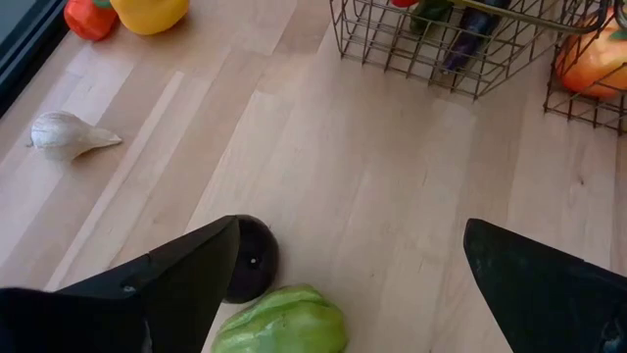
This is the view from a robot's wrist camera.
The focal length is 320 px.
is the light green vegetable at x=282, y=322 on the gripper's right side

no

How far forward, along the gripper's axis, is the light green vegetable at x=282, y=322 from the tips of the jaws, in m? Number only.

0.075

